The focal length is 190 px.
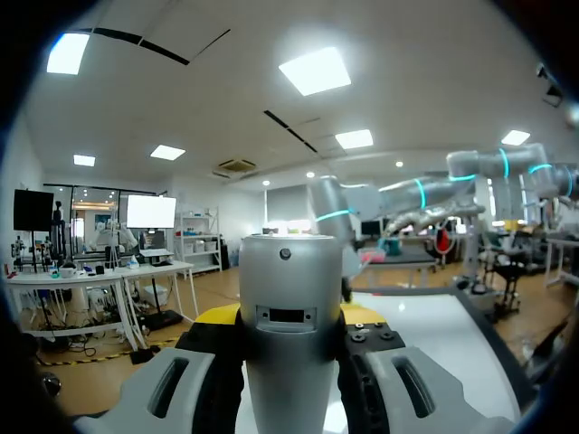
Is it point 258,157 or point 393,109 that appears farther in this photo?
point 258,157

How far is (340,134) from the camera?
2951 mm

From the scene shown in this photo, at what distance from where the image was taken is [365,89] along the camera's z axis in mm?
1780

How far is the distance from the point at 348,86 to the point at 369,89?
0.872 feet

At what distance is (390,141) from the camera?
3100 mm

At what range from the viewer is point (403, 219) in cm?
158.1

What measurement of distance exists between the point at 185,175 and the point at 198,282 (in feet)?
9.083

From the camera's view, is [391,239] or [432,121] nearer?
[391,239]

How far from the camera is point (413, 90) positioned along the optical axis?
62.67 inches

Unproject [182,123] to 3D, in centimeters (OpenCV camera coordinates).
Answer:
(-164.2, -147.8, 218.7)

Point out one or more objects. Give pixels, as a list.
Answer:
- probe [289, 299]

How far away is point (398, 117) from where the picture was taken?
2255 mm

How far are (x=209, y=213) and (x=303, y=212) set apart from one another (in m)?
2.653

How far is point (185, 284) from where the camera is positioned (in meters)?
3.309

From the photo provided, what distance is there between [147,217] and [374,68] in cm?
291.4

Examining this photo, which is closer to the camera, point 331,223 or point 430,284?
point 331,223

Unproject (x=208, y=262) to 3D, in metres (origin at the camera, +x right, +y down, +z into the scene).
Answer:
(-2.301, 1.049, 4.737)

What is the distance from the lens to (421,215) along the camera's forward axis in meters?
1.477
